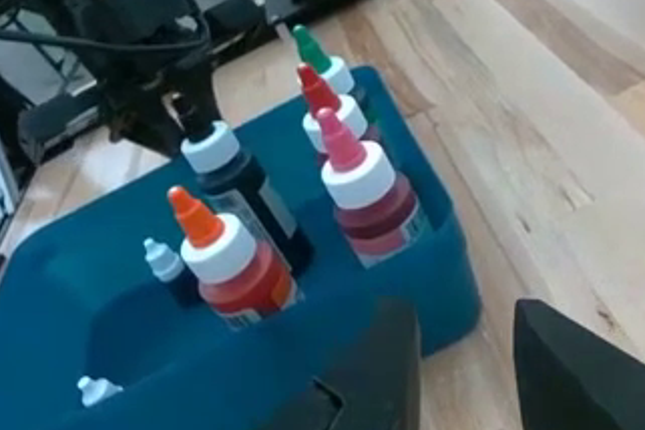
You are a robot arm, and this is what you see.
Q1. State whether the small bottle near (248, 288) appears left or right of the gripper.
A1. Left

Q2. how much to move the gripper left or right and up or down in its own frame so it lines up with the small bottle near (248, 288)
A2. 7.3 cm to the left, then 6.5 cm down

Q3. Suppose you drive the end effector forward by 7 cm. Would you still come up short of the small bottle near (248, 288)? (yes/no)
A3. Yes

